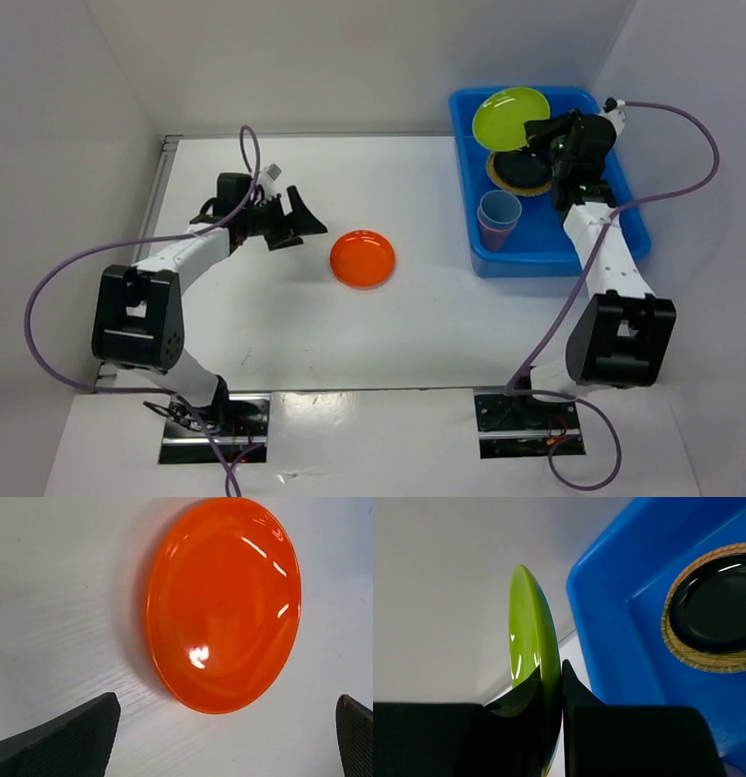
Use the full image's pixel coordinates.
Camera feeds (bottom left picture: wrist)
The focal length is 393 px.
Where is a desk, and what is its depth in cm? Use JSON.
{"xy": [22, 564], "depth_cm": 18.6}
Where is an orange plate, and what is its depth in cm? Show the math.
Position in the image: (224, 604)
Edges: (222, 497), (222, 713)
Size in the image = 713 - 497 = 216 px
Actual size: about 14.7 cm
Distance = focal length * actual size / size in the image = 393 * 14.7 / 216 = 26.7 cm
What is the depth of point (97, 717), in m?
0.128
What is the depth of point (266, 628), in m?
0.309
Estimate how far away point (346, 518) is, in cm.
38.6
